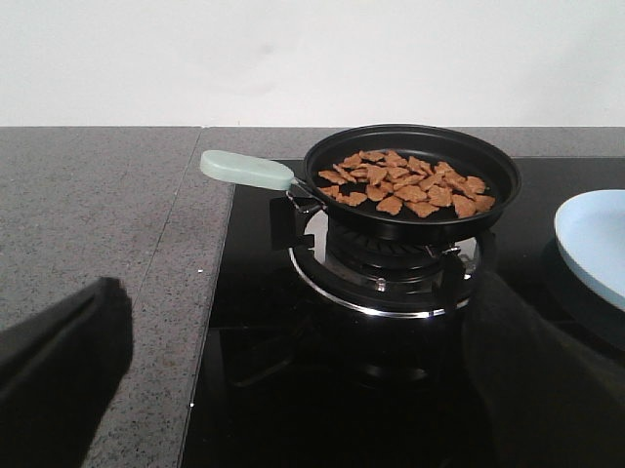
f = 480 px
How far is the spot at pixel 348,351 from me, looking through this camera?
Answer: About 33.2 cm from the camera.
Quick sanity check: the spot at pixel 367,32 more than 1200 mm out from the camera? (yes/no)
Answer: No.
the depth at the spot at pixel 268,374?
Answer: Somewhere near 31.6 cm.
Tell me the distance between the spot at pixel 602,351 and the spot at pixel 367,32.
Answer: Around 42.9 cm.
